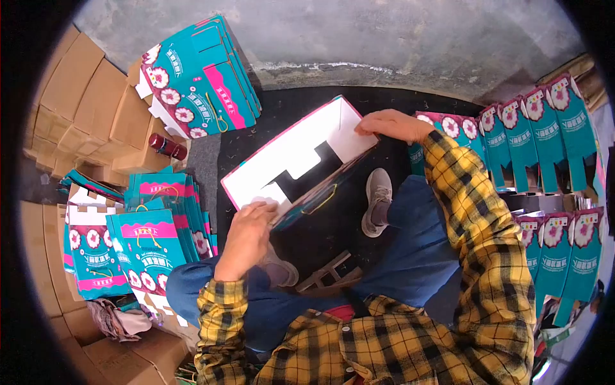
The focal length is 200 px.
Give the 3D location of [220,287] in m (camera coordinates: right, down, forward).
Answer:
(-0.159, 0.149, 0.252)

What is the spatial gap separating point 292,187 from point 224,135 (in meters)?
0.583

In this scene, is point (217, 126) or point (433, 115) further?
point (217, 126)

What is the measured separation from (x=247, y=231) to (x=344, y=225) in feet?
1.646

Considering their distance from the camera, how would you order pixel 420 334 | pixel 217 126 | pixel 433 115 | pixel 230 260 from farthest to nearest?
pixel 217 126, pixel 433 115, pixel 230 260, pixel 420 334

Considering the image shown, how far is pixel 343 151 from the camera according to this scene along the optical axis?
40.4 cm

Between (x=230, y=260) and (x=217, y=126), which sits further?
(x=217, y=126)

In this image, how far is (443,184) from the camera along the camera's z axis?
26.6cm

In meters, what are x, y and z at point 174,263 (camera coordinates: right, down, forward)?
(-0.509, 0.248, 0.507)

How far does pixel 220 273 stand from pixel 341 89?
85.0cm

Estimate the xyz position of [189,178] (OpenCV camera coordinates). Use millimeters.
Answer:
(-574, -57, 714)

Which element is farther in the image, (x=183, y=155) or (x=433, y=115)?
(x=183, y=155)

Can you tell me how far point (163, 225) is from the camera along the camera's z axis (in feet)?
1.580

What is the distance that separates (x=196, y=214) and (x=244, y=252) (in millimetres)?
567

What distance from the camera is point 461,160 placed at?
0.791 feet

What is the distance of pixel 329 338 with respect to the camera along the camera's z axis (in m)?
0.252

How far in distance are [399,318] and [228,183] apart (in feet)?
1.352

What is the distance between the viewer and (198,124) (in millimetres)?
706

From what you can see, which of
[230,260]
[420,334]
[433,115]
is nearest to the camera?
[420,334]

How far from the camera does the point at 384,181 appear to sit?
2.310 feet

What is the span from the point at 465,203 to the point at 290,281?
1.949 ft

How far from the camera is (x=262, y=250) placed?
0.309m

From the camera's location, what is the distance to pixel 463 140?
2.148 ft
